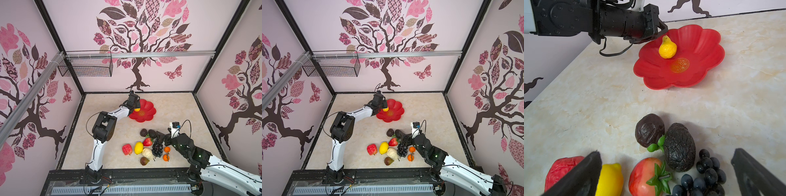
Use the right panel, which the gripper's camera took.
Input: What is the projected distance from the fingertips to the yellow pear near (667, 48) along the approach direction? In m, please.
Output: approximately 0.351 meters
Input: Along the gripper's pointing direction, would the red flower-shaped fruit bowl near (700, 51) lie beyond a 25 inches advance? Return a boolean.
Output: false
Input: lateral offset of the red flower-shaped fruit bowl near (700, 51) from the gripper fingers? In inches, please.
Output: right 3.9 inches
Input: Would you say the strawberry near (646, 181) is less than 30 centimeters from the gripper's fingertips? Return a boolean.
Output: true
